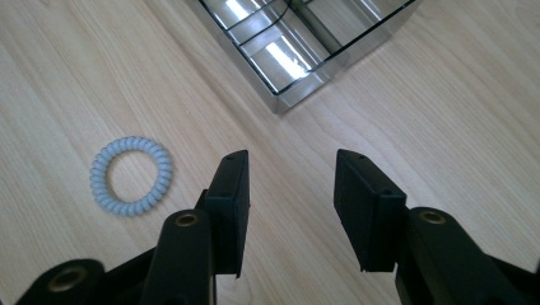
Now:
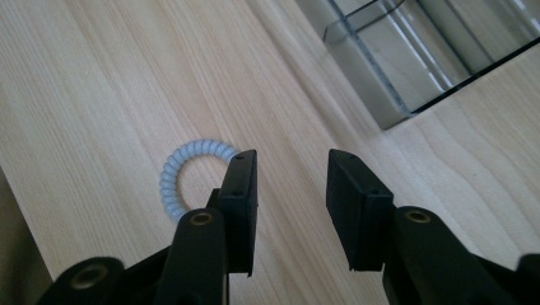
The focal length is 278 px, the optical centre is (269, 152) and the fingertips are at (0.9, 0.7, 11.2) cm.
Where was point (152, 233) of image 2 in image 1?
[86, 224]
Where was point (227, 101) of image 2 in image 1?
[147, 104]
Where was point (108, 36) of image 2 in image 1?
[37, 57]
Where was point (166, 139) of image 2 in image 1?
[95, 140]
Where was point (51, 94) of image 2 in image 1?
out of view
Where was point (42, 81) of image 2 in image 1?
out of view
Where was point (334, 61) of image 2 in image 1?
[234, 64]
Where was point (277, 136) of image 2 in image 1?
[192, 129]
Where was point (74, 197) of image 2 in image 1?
[9, 202]
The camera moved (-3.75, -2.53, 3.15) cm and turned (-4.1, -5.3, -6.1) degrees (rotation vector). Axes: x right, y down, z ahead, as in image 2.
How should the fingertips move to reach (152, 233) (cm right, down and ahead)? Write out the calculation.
Match in image 1: (86, 224)
Lens distortion: small
Corrected for the turn = (86, 224) rotated by (4.1, 5.3, 6.1) degrees = (118, 183)
Shift in y = 183 − 233 = -50 px
Pixels from centre = 183 − 152 = 31 px
Depth = (focal length × move down − pixels from centre × move ahead) ÷ shift = (278 × (-2.53) − 31 × 3.15) ÷ (-50) = (-703.34 − 97.65) ÷ (-50) = -800.99 ÷ (-50) = 16.0 cm
Right of the camera = (x − centre x) × depth ÷ focal length = (152 − 269) × 16.0 ÷ 278 = -6.7 cm
Down from the camera = (y − centre y) × depth ÷ focal length = (233 − 152) × 16.0 ÷ 278 = 4.7 cm
From the fingertips = (right, down, depth) − fingertips = (-6.7, 4.7, 16.0) − (0.9, 0.7, 11.2) = (-7.6, 4.0, 4.8) cm
Between the fingers? no
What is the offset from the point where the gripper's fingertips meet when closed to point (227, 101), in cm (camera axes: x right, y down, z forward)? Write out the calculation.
Match in image 1: (147, 104)
Lens distortion: small
Corrected for the turn = (147, 104) rotated by (4.1, 5.3, 6.1) degrees = (181, 74)
Shift in x = 181 − 227 = -46 px
Pixels from centre = 181 − 269 = -88 px
Depth = (focal length × move right − pixels from centre × move ahead) ÷ shift = (278 × (-3.75) − (-88) × 3.15) ÷ (-46) = (-1042.5 − (-277.2)) ÷ (-46) = -765.3 ÷ (-46) = 16.6 cm
Right of the camera = (x − centre x) × depth ÷ focal length = (227 − 269) × 16.6 ÷ 278 = -2.5 cm
Down from the camera = (y − centre y) × depth ÷ focal length = (101 − 152) × 16.6 ÷ 278 = -3.0 cm
From the fingertips = (right, down, depth) − fingertips = (-2.5, -3.0, 16.6) − (0.9, 0.7, 11.2) = (-3.4, -3.7, 5.4) cm
Between the fingers? no
